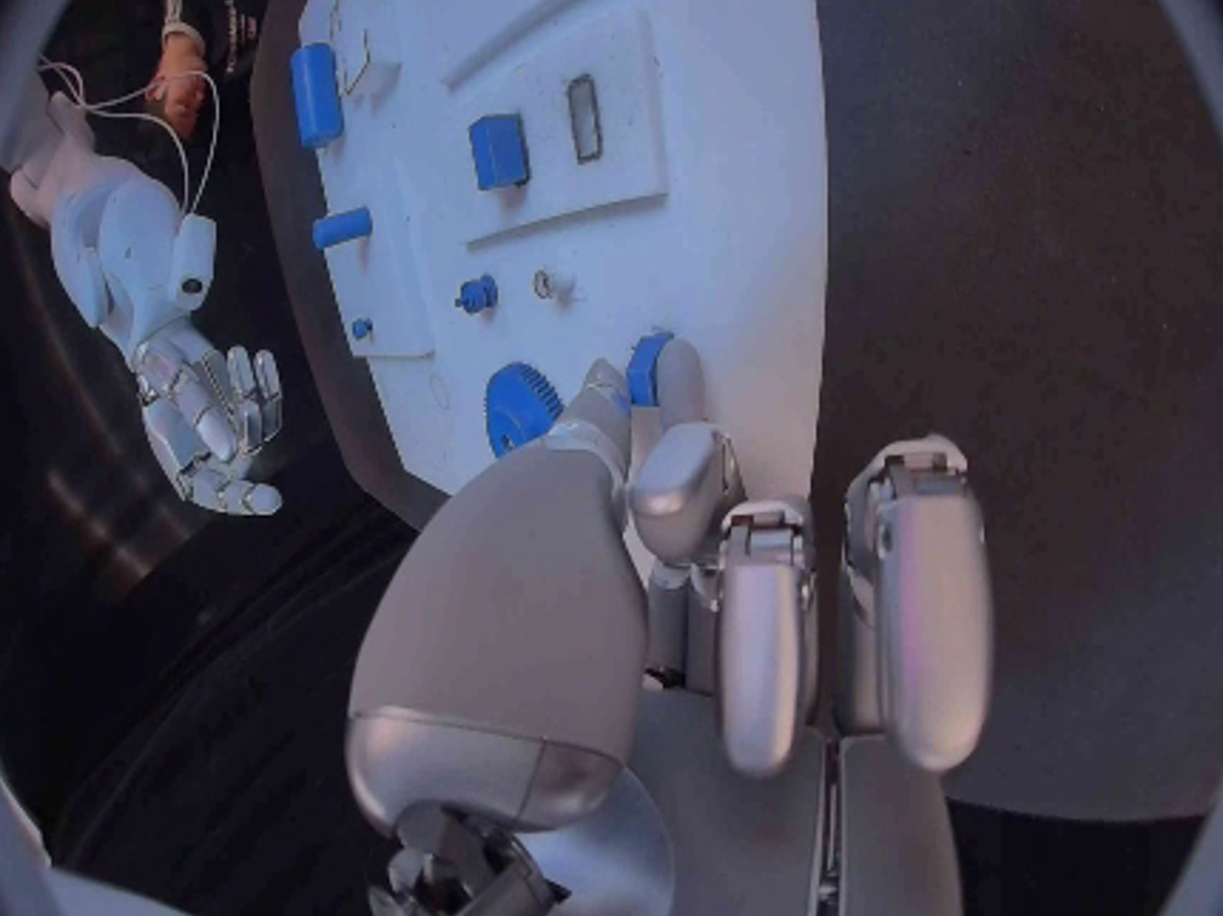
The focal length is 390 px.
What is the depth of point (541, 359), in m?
0.191
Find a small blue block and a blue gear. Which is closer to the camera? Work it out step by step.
Small blue block: at (499, 140), depth ≈ 12.4 cm
Blue gear: at (521, 405), depth ≈ 19.3 cm
Compare the depths: 12.4 < 19.3
Answer: small blue block
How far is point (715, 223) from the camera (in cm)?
11.9
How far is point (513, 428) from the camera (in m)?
0.196
